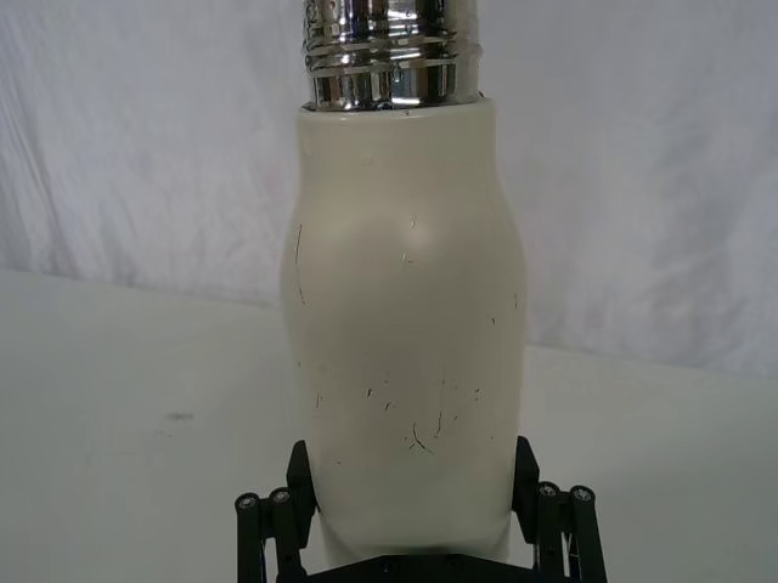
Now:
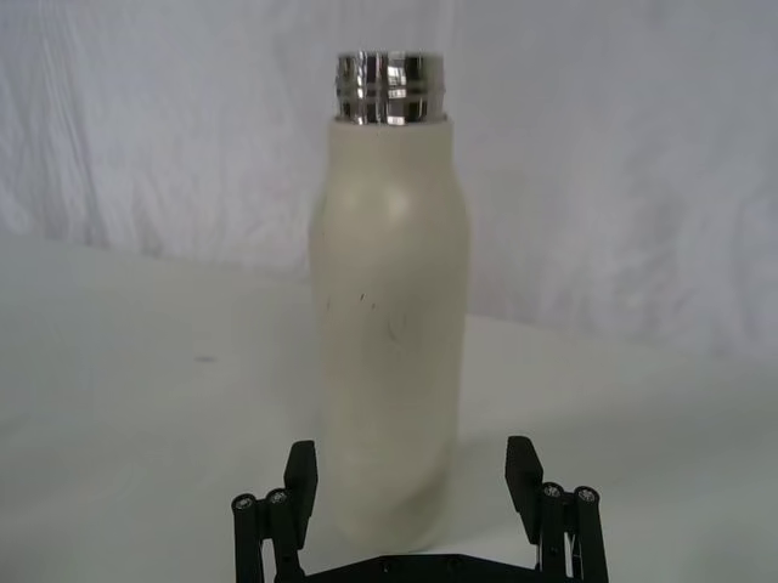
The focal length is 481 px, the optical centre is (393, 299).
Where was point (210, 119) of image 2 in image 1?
[179, 128]
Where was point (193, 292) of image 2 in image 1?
[166, 326]
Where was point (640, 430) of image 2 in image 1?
[717, 489]
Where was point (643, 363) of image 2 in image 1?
[699, 393]
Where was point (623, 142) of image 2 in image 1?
[656, 132]
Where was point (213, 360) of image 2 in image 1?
[185, 414]
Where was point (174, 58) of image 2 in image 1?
[134, 61]
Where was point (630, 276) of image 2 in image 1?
[667, 285]
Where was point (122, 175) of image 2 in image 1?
[86, 195]
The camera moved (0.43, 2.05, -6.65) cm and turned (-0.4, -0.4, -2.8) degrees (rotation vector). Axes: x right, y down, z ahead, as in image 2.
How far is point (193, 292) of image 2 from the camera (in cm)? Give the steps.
In image 1: (166, 326)
Lens distortion: small
Corrected for the turn = (166, 326) rotated by (0.4, 0.4, 2.8) degrees = (169, 312)
Disparity in x = 169 - 193 = -24 px
Pixels from centre = 169 - 393 = -224 px
Depth = (focal length * move right - pixels from centre * move ahead) / disparity = (481 * 0.43 - (-224) * (-6.65)) / (-24) = (206.83 - 1489.6) / (-24) = -1282.77 / (-24) = 53.4 cm
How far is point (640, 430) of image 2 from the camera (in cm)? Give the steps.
In image 1: (717, 489)
Lens distortion: small
Corrected for the turn = (717, 489) rotated by (0.4, 0.4, 2.8) degrees = (711, 502)
Disparity in y = 502 - 430 = 72 px
Pixels from centre = 502 - 299 = 203 px
Depth = (focal length * move down - pixels from centre * move ahead) / disparity = (481 * 2.05 - 203 * (-6.65)) / 72 = (986.05 - (-1349.95)) / 72 = 2336 / 72 = 32.4 cm
